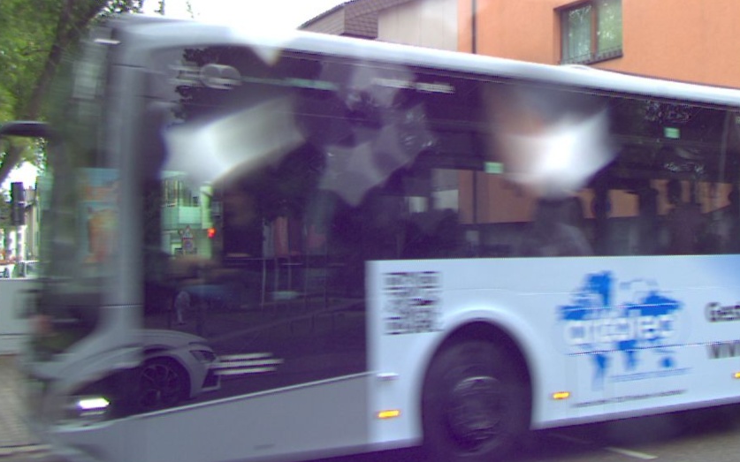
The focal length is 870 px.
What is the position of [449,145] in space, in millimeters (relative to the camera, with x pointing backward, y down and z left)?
(-8533, -809, -789)

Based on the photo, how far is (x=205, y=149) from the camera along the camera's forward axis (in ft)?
16.2

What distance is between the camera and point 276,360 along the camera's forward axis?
5366mm

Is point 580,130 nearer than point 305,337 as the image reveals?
No

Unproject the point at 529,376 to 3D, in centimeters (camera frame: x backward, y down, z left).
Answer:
(-644, 104, -119)

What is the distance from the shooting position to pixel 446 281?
6.02 metres

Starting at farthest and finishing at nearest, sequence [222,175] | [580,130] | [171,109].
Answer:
[580,130] > [171,109] > [222,175]

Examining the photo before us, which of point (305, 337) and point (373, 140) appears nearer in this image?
point (305, 337)

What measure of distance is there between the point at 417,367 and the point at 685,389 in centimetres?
262

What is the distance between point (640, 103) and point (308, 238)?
3.11 metres

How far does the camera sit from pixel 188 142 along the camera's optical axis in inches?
203

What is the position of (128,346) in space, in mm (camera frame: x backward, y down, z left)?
(-5255, 663, 1438)

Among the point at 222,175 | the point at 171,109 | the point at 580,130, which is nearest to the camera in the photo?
the point at 222,175

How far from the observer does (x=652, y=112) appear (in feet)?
23.1

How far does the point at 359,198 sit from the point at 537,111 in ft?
5.53

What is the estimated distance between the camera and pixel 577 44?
22.8 m

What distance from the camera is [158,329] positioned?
511 cm

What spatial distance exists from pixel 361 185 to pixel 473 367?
4.72ft

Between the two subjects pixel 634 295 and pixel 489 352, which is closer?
pixel 489 352

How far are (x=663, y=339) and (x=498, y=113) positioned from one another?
226 cm

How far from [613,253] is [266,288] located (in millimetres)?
2819

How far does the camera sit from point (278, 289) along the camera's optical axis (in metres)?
5.74

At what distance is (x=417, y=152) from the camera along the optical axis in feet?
27.3
